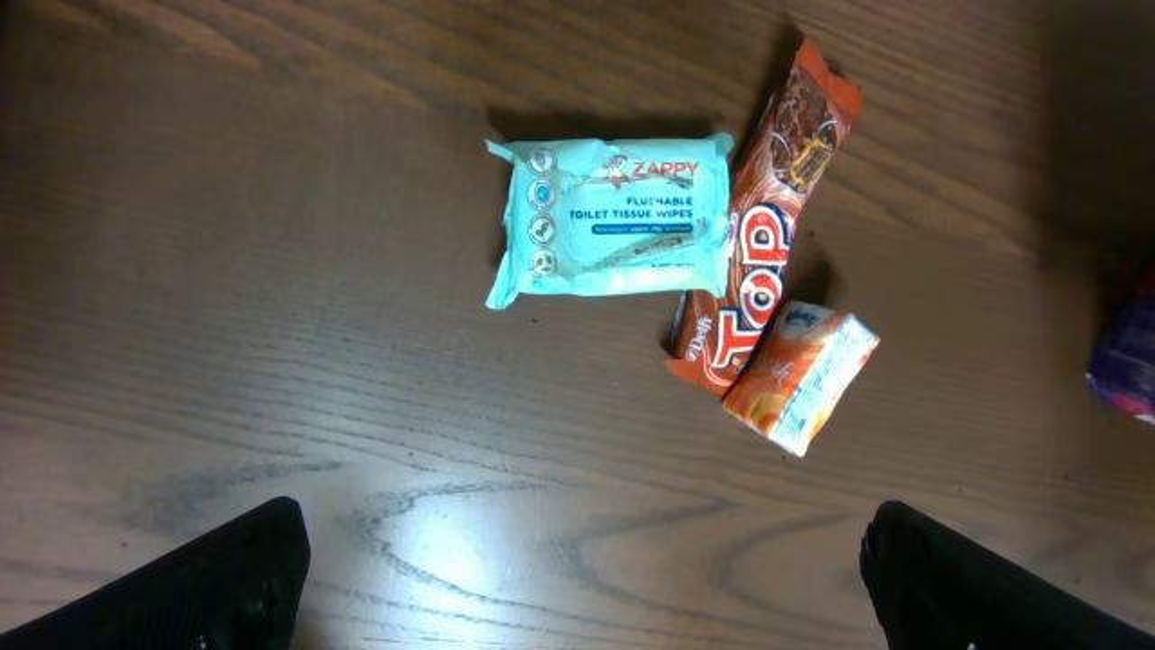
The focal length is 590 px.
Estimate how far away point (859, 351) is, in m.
0.286
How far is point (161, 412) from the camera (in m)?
0.276
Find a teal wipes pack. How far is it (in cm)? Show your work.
Position in the image: (616, 208)
Edge pixels: (506, 225), (726, 216)
Size in pixels = sqrt((726 - 506)^2 + (225 - 216)^2) = 220 px
Real size ≈ 10.8 cm
Depth = focal length * real size / size in pixels = 590 * 10.8 / 220 = 29.0 cm
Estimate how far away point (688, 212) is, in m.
0.282
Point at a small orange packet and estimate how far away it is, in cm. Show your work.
Position in the image: (820, 343)
Edge pixels: (760, 431), (839, 312)
Size in pixels = sqrt((839 - 760)^2 + (431 - 312)^2) = 143 px
Real size ≈ 7.0 cm
Depth = focal length * real size / size in pixels = 590 * 7.0 / 143 = 28.9 cm
